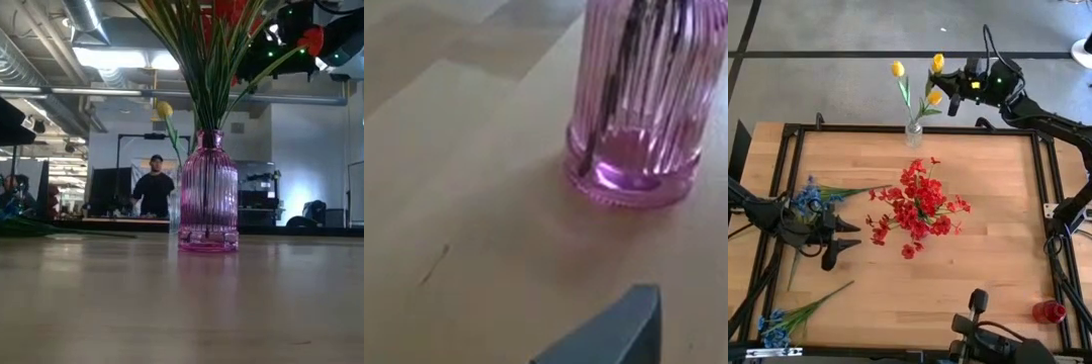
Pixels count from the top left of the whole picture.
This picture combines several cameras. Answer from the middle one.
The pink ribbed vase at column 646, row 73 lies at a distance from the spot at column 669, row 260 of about 0.081 m.
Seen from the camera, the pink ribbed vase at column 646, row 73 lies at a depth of 0.266 m.
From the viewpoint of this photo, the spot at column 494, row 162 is 0.319 m away.
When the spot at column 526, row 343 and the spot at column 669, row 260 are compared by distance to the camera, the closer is the spot at column 526, row 343.
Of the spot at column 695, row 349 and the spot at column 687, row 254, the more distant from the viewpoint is the spot at column 687, row 254.
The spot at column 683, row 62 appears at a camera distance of 0.261 m.
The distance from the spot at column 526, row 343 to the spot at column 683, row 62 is 0.128 m.
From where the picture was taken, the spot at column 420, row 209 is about 0.289 m away.
